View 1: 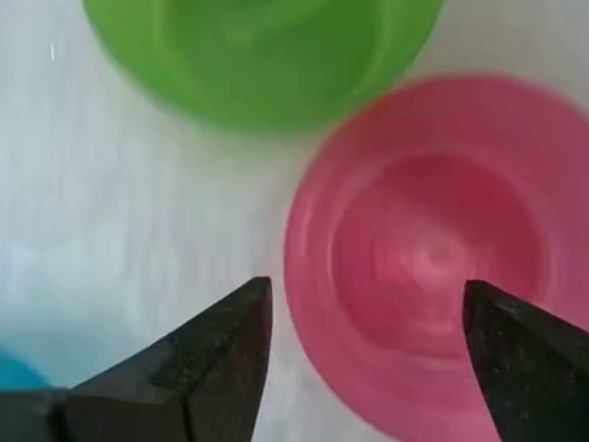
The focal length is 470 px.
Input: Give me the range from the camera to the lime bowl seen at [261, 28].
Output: Looks like 19.0 cm.
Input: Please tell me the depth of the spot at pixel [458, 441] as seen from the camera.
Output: I'd estimate 17.2 cm.
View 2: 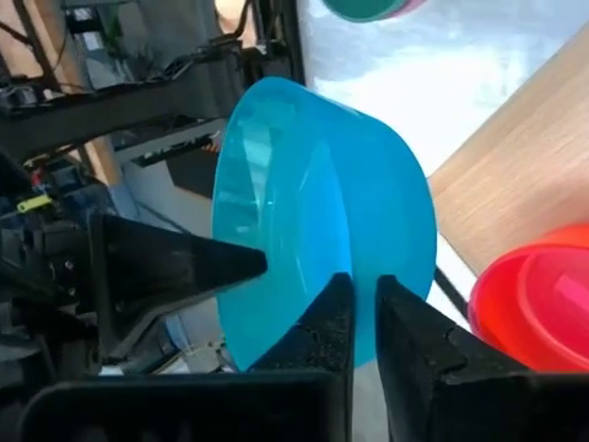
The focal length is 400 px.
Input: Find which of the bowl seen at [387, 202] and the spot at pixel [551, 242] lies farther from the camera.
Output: The spot at pixel [551, 242] is the more distant one.
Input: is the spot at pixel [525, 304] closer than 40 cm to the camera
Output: Yes.
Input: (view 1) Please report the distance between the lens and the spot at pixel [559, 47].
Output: The camera is 18.7 cm from the spot at pixel [559, 47].
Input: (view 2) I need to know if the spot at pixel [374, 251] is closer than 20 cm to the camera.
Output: Yes.
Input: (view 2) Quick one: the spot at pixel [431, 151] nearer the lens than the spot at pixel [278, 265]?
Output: No.
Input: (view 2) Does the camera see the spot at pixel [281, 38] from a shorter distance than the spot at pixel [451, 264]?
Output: No.
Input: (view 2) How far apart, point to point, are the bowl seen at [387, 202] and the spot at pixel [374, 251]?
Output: I get 1.5 cm.
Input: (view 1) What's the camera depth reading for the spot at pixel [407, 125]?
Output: 18.4 cm, roughly.
